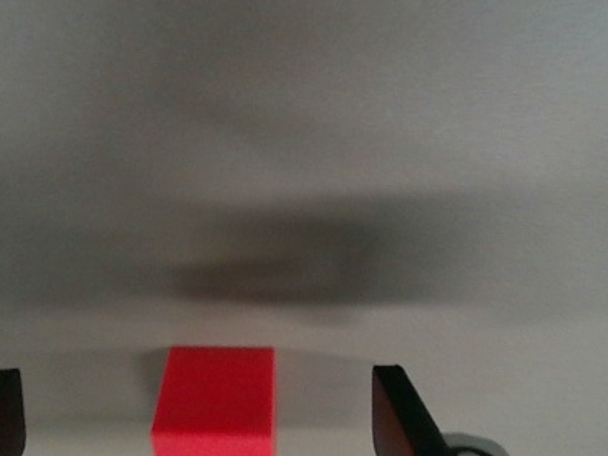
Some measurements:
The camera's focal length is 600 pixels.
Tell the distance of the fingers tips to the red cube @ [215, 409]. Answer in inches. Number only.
1.0
